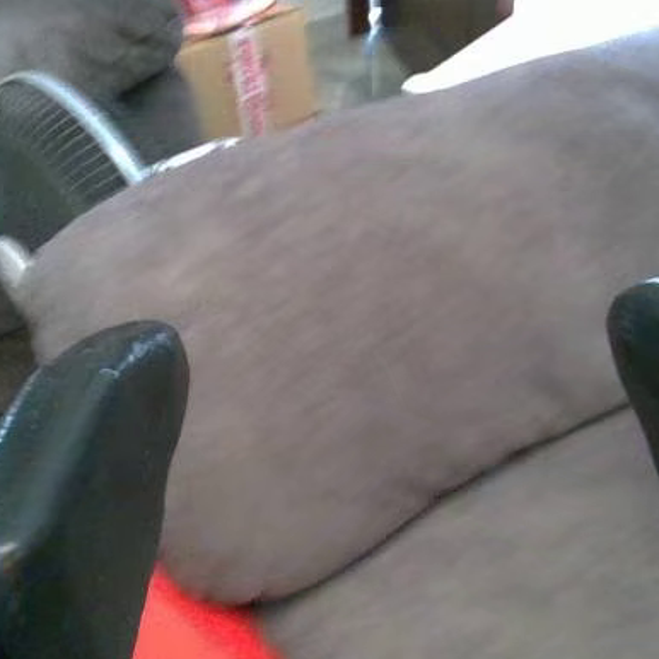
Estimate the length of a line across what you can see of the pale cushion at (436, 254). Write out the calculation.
Physical size ≈ 25.1 cm
Opposite edges: (358, 112), (539, 441)
Size in the image = sqrt((539 - 358)^2 + (441 - 112)^2) = 376 px
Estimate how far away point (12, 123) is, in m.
0.62
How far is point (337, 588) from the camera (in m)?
0.40
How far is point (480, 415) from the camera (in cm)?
40.5
